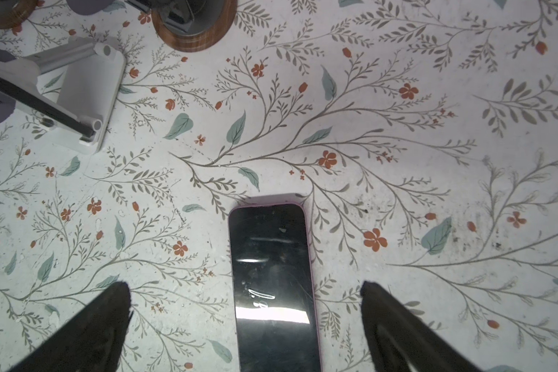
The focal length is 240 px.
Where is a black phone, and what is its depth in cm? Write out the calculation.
Pixel: (271, 261)
Edges: (234, 297), (312, 291)
Span in pixels = √((312 − 234)² + (297 − 291)²) = 78 px
Actual span ≈ 6.9 cm
Depth = focal length × actual span / span in pixels = 240 × 6.9 / 78 = 21.2 cm
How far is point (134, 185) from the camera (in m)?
0.252
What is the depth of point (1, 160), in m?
0.283
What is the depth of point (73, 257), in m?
0.256
